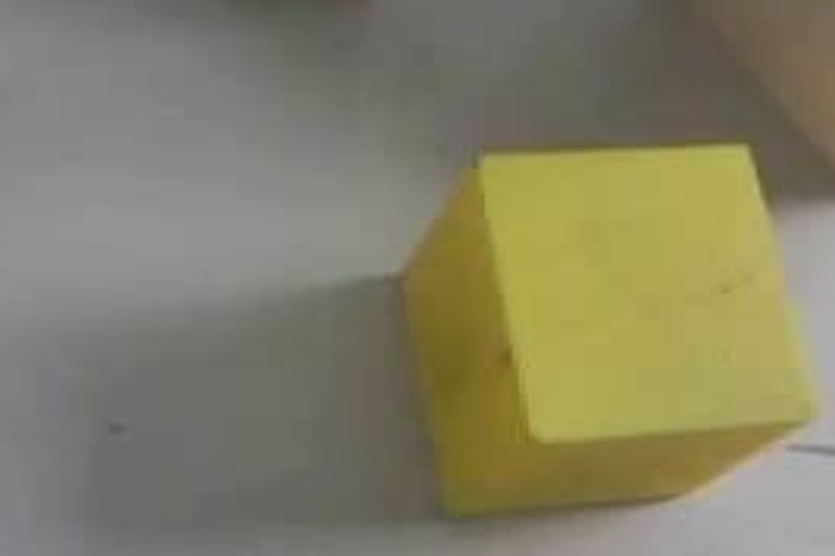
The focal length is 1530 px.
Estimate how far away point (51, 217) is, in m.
0.344
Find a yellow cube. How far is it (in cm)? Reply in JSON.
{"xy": [595, 295], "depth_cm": 29.5}
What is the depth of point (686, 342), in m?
0.295
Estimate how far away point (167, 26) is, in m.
0.367
